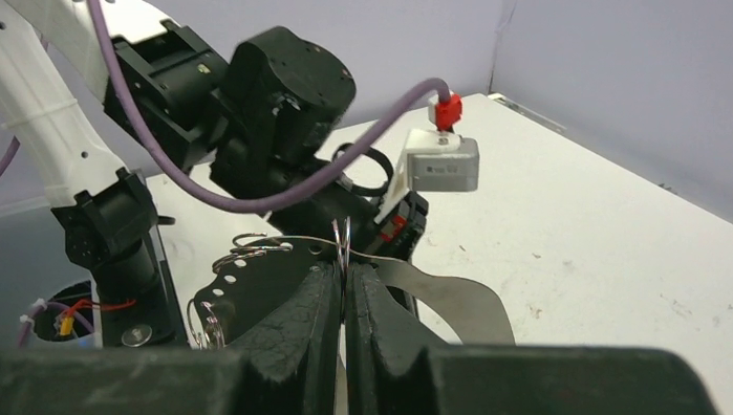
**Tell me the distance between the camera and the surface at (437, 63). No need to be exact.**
It's about 37 in away.

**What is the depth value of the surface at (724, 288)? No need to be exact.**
It's roughly 21 in from the lens.

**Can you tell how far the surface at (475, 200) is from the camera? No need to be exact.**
Looks like 27 in.

